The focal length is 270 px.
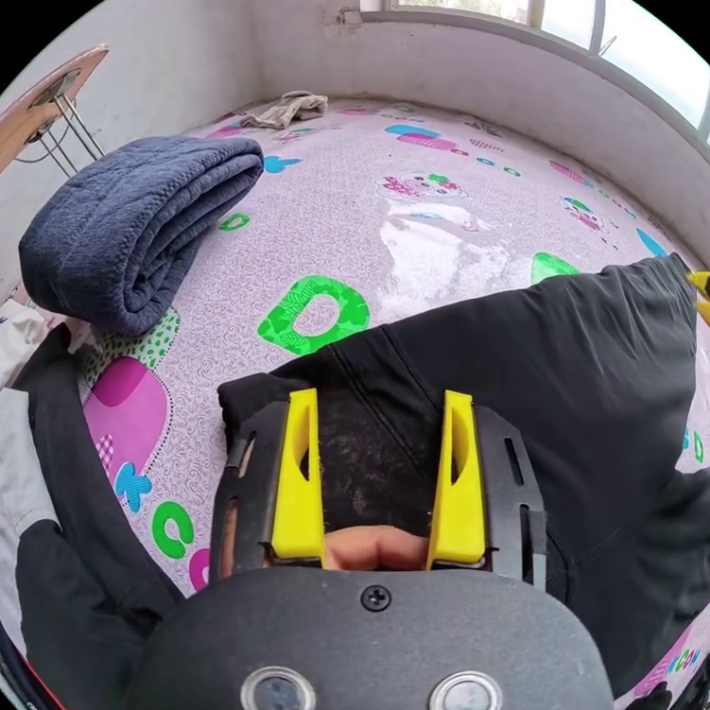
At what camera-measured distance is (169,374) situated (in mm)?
222

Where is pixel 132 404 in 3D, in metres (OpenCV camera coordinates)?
(-0.221, 0.039, 0.208)

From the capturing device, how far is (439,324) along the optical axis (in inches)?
8.13

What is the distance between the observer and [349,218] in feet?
1.090

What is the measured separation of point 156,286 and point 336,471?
0.273 metres

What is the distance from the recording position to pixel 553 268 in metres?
0.294

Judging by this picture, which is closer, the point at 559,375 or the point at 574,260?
the point at 559,375

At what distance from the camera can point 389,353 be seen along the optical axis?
19.1 cm

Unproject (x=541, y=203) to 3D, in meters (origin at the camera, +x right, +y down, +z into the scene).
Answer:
(0.349, -0.309, 0.399)

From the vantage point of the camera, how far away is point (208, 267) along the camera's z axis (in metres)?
0.297

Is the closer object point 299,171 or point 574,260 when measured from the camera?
point 574,260

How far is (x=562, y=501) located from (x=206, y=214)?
0.454 m

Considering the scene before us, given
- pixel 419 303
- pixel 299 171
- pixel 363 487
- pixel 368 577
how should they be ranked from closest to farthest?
pixel 368 577
pixel 363 487
pixel 419 303
pixel 299 171

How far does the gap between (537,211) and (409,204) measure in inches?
9.83

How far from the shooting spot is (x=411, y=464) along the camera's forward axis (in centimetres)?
15.3

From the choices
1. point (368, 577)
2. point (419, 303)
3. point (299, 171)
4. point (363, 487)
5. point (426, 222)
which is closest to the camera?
point (368, 577)

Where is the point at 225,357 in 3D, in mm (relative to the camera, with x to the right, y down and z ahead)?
(-118, 0, 228)

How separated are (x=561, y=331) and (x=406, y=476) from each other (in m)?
0.194

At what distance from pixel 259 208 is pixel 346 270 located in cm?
20.9

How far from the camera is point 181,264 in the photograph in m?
0.279

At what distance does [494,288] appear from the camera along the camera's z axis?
0.266 metres

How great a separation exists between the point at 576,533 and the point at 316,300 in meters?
0.296

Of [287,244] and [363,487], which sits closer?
[363,487]
